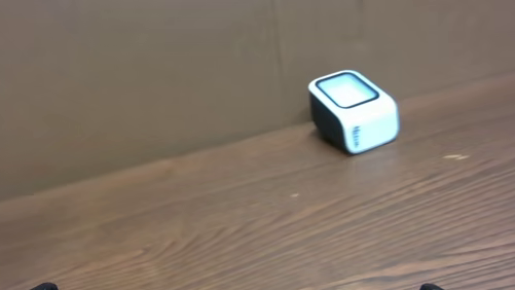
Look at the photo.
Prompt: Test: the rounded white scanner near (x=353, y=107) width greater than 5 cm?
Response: yes

